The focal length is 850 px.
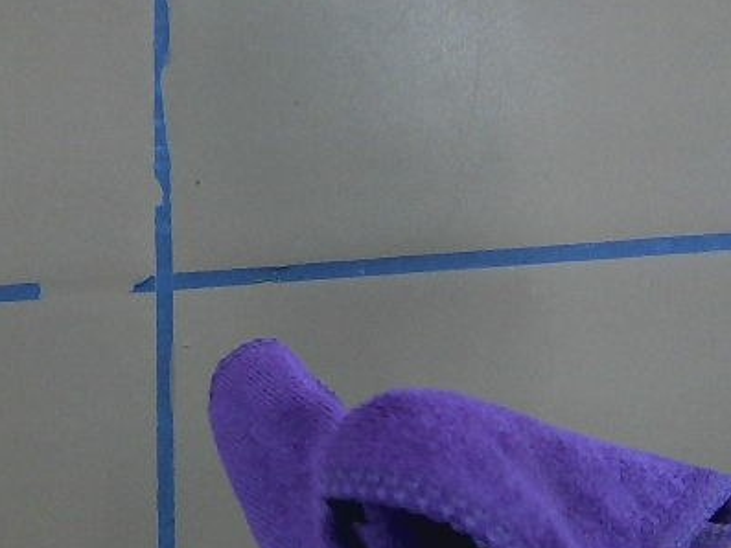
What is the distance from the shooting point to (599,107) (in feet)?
1.596

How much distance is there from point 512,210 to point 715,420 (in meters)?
0.157

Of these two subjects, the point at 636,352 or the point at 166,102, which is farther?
the point at 166,102

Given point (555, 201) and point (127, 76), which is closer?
point (555, 201)

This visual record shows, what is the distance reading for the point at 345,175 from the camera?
0.491 meters

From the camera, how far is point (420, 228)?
0.481m

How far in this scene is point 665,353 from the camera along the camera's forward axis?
0.457m

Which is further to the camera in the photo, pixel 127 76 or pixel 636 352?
pixel 127 76

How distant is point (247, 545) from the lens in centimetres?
45.5

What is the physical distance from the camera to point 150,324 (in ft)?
1.583

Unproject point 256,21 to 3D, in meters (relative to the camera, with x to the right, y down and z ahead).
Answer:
(-0.065, -0.151, 0.513)

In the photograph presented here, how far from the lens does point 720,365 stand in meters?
0.454

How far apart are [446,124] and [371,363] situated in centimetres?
14.4

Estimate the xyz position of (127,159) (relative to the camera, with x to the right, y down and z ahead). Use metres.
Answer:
(-0.139, -0.067, 0.502)

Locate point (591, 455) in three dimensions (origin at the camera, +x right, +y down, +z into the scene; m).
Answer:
(0.046, 0.037, 0.170)

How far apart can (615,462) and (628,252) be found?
317mm

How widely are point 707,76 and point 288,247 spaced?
0.258m

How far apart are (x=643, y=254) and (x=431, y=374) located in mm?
135

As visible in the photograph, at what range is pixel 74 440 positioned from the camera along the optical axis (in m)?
0.473

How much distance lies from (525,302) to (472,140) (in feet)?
0.322

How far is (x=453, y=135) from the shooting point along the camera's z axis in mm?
490
